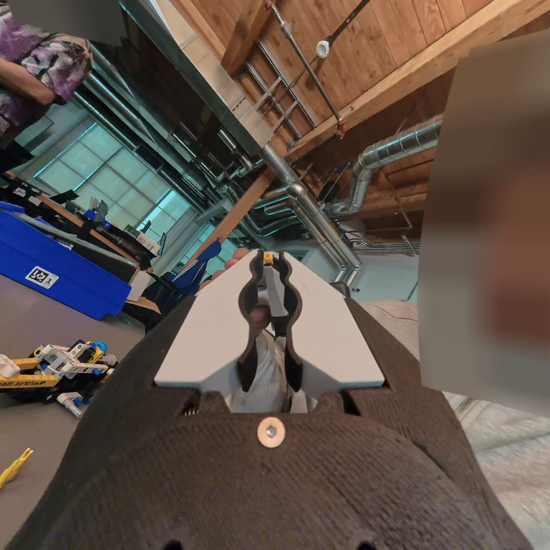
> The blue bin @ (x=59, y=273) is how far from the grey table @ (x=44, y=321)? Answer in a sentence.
The segment joining the grey table @ (x=44, y=321) and the blue bin @ (x=59, y=273) has a length of 0.132m.
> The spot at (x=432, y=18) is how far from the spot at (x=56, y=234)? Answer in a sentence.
The segment joining the spot at (x=56, y=234) and the spot at (x=432, y=18) has a length of 2.740m.
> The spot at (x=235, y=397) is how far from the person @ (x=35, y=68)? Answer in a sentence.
The segment joining the person @ (x=35, y=68) and the spot at (x=235, y=397) has a length of 1.640m.
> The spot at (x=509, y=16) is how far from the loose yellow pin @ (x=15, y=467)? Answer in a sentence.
The segment joining the loose yellow pin @ (x=15, y=467) and the spot at (x=509, y=16) has a length of 2.485m.
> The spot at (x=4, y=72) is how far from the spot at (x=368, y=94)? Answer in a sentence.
The segment joining the spot at (x=368, y=94) and the spot at (x=4, y=72) has a length of 2.550m.
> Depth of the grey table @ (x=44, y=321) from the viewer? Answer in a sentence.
The depth of the grey table @ (x=44, y=321) is 0.384m.
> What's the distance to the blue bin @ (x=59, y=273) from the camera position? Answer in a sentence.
Along the camera's viewing axis, the blue bin @ (x=59, y=273) is 0.473m out.
